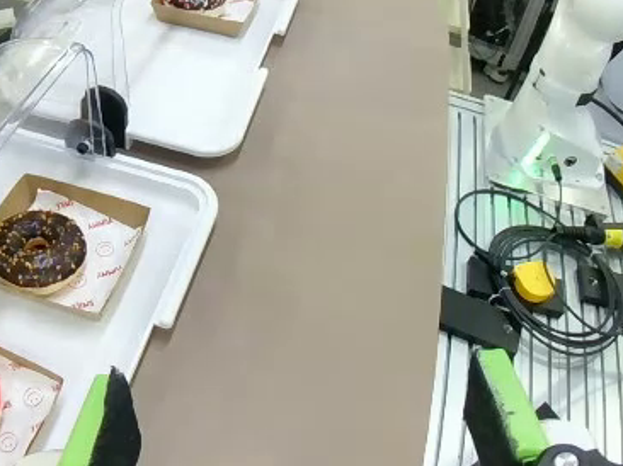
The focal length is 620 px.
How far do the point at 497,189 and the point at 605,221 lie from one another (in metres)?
0.187

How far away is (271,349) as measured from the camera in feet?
1.835

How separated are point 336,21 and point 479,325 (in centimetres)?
51.0

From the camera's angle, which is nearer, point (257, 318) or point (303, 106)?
point (257, 318)

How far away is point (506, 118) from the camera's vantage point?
3.317 feet

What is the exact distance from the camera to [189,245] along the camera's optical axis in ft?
1.898

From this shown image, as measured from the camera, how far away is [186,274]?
21.94 inches

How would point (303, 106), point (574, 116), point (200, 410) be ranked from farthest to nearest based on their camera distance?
point (574, 116), point (303, 106), point (200, 410)

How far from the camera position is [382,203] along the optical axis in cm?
70.4

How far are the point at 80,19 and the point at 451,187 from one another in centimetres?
62.9

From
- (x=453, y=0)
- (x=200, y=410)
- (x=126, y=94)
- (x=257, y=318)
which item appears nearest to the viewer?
(x=200, y=410)

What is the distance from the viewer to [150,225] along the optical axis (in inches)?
23.97

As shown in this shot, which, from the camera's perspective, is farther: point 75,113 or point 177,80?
point 177,80

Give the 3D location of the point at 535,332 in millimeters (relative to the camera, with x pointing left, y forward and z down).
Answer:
(-297, 777, 133)

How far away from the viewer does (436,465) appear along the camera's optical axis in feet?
2.216

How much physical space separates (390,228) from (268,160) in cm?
16.1

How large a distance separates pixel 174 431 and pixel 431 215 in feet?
1.249

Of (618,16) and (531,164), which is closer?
(618,16)

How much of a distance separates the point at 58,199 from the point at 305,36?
0.468 metres

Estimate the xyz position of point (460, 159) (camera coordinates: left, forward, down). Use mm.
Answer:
(-252, 1013, -121)

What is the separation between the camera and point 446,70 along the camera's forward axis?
901mm

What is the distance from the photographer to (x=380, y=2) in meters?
0.999

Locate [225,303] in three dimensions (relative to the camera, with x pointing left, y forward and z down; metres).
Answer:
(0.080, 0.578, 0.067)
